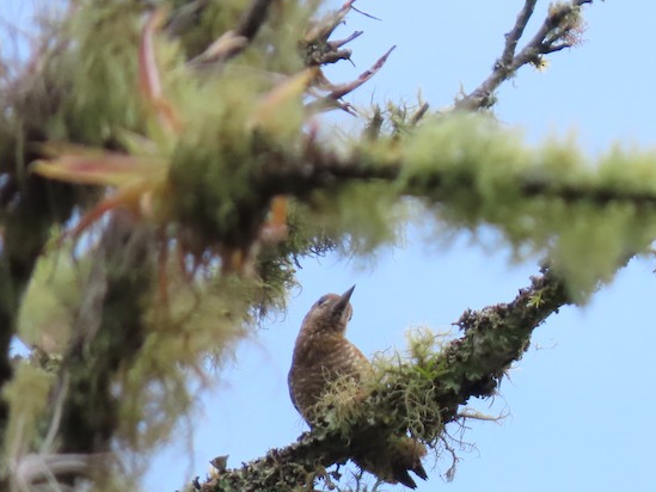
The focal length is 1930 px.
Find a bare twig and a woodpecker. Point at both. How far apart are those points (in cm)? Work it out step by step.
Bare twig: pixel (538, 42), depth ≈ 160.6 cm
Woodpecker: pixel (337, 368), depth ≈ 135.7 cm
Difference across the image ≈ 32.0 cm
Depth difference = 160.6 - 135.7 = 24.9 cm
Distance = √(difference across the image² + depth difference²) = √(32.0² + 24.9²) = 40.5 cm
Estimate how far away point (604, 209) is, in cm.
75.2
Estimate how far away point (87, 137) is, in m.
0.802
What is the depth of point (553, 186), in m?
0.751
